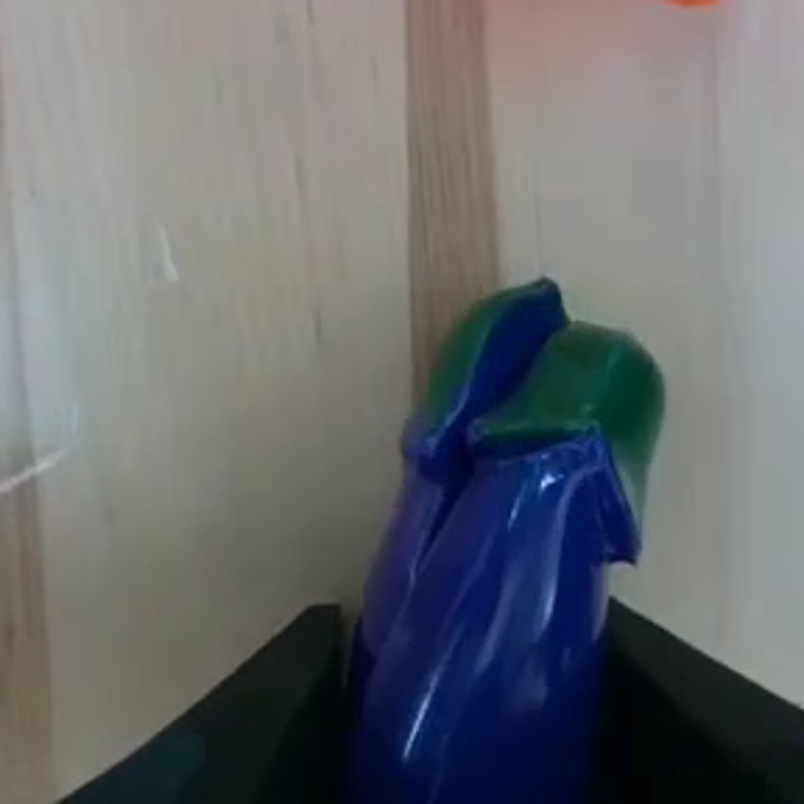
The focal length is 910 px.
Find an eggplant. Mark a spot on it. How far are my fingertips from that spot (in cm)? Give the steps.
Where the fingertips would meet: at (455, 642), depth: about 11.0 cm
Eggplant: at (489, 643), depth: about 8.6 cm
Forward = object depth - fingertip depth = 8.6 - 11.0 = -2.4 cm
Right of the fingertips: about 0.1 cm
Down from the fingertips: about -0.4 cm
Total distance = sqrt(forward^2 + right^2 + down^2) = sqrt((-2.4)^2 + 0.1^2 + (-0.4)^2) = 2.4 cm
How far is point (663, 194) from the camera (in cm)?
11.3
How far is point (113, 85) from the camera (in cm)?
10.0
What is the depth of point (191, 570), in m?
0.11
